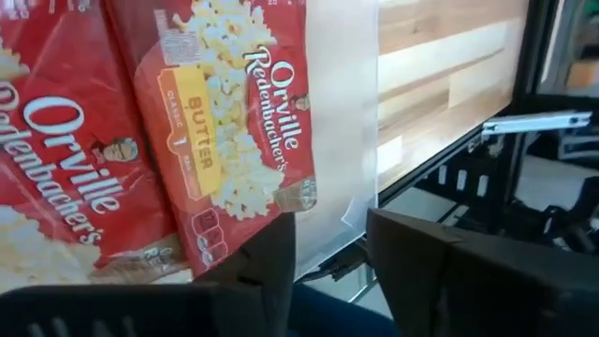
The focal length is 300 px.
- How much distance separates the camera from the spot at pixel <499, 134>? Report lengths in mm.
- Roughly 524 millimeters from the viewpoint.
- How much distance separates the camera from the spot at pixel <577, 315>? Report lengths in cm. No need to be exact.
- That's 3 centimeters.
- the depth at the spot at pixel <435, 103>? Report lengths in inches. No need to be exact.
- Roughly 15 inches.
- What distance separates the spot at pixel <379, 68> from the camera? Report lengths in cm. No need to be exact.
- Estimated at 28 centimeters.
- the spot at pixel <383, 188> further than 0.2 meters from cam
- yes
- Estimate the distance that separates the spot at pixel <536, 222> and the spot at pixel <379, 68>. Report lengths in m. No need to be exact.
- Straight line: 0.64 meters.
